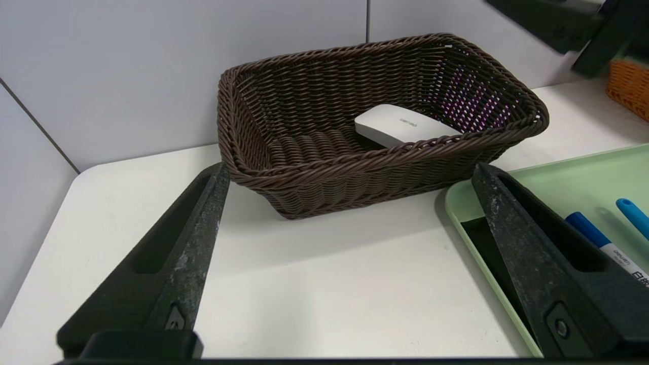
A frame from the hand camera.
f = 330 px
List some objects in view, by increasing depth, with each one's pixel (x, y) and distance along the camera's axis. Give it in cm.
- blue pen: [637, 218]; 30.1 cm
- blue pen: [577, 220]; 30.7 cm
- green plastic tray: [591, 185]; 35.0 cm
- orange wicker basket: [628, 83]; 43.3 cm
- brown wicker basket: [287, 135]; 43.3 cm

